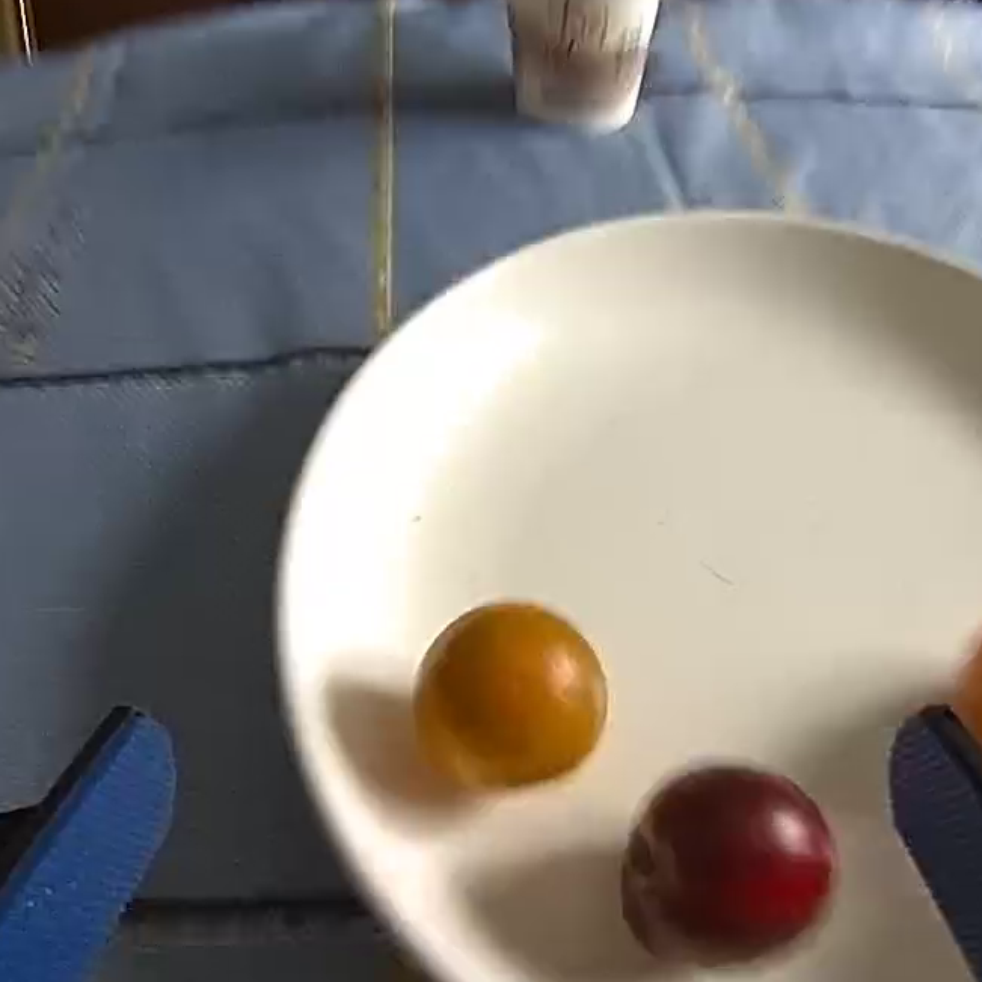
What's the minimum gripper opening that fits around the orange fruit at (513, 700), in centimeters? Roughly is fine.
It's about 4 centimeters across.
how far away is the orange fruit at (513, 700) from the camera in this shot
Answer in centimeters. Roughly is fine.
It's about 17 centimeters away.
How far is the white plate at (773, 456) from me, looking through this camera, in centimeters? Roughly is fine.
Maybe 26 centimeters.
